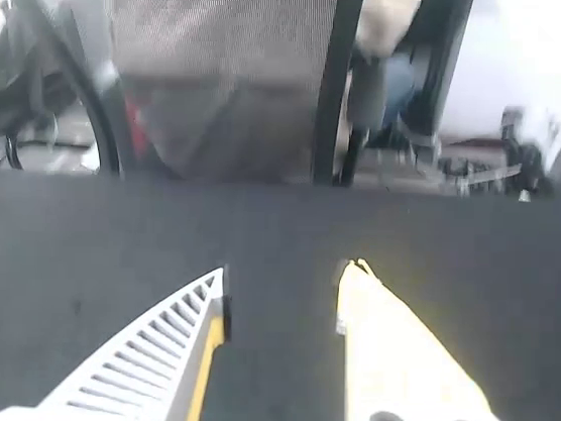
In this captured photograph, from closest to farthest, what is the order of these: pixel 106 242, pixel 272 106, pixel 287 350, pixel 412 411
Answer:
pixel 412 411 < pixel 287 350 < pixel 106 242 < pixel 272 106

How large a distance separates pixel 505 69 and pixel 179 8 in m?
1.293

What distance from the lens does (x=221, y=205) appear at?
527 millimetres

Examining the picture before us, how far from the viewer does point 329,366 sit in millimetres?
380

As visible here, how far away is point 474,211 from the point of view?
1.735 feet

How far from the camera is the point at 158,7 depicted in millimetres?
530

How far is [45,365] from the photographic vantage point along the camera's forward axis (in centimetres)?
37.3

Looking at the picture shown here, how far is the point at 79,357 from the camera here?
38.0 centimetres

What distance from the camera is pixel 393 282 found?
451 millimetres

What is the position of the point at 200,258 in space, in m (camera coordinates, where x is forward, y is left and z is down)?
(0.466, 0.082, 0.049)

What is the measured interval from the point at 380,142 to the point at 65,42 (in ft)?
4.352

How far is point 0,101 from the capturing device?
1.312 meters

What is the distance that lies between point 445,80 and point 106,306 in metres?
1.359

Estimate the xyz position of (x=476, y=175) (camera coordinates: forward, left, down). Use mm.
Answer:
(1601, -663, -121)

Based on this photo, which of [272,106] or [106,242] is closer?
[106,242]

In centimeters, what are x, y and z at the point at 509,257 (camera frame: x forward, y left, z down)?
(47.9, -22.9, 4.7)

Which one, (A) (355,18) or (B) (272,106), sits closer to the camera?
(A) (355,18)

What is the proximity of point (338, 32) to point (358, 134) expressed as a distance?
19.69 inches

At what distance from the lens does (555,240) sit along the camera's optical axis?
498 mm

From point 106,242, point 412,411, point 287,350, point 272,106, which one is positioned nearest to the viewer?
point 412,411

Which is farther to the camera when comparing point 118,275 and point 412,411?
point 118,275

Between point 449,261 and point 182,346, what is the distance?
422 millimetres
